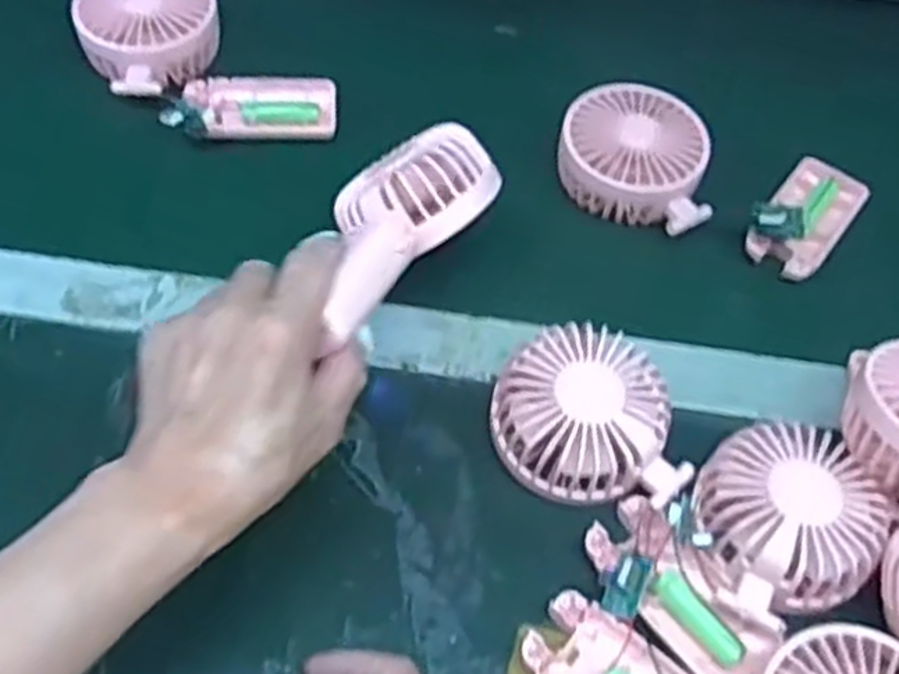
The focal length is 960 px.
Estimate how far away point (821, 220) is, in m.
0.557
